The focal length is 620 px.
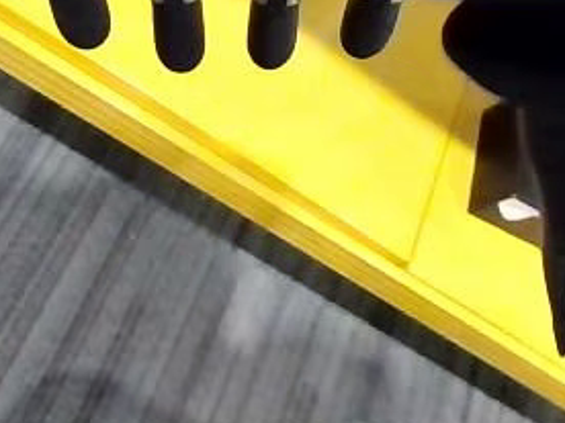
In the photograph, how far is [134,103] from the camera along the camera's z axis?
1.349 feet

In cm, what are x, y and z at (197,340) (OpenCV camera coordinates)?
(-7.9, 11.8, 59.7)

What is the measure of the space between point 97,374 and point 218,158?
25.0 centimetres

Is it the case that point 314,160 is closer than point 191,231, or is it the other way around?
point 314,160

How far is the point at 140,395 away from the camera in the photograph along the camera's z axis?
0.568 metres

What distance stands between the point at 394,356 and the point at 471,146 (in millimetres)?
275

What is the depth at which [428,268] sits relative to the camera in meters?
0.456

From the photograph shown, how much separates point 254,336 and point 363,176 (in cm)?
24.2

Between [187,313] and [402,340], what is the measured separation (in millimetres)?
237

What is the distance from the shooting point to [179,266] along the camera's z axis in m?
0.603

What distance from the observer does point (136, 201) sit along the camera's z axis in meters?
0.601

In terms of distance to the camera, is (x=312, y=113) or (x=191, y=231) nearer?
(x=312, y=113)

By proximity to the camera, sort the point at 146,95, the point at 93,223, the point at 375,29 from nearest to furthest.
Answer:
the point at 375,29 < the point at 146,95 < the point at 93,223

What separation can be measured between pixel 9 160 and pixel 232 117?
0.257 meters

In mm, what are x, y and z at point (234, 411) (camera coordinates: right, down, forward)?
(-44, 182, 596)

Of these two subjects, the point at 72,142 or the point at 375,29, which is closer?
the point at 375,29

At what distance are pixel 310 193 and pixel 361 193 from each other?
0.039m

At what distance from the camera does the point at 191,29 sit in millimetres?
181

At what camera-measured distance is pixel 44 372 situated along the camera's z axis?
54.4cm

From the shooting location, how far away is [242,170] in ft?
1.398

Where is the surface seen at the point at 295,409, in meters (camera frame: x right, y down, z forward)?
(0.013, 0.188, 0.619)

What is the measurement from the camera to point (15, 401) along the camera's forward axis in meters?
0.532

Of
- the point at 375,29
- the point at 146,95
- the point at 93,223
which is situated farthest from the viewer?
the point at 93,223
